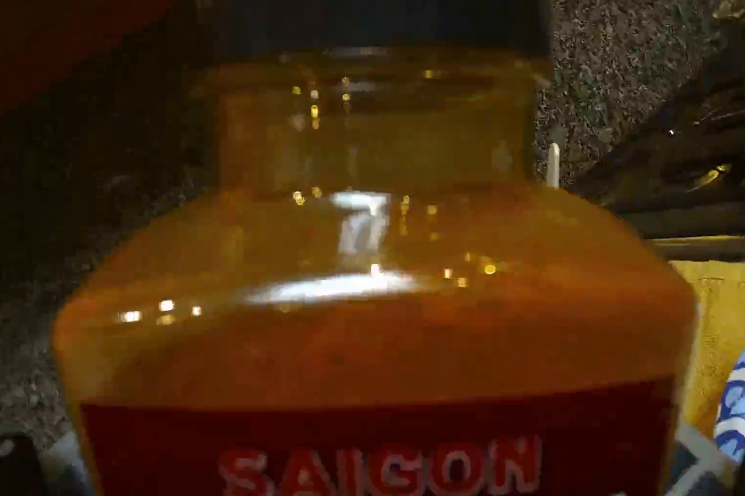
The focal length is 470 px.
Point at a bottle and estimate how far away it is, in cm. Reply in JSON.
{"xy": [371, 384], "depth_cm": 5.0}
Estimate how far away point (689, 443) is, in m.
0.07
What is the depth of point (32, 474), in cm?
6.3
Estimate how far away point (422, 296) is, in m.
0.05
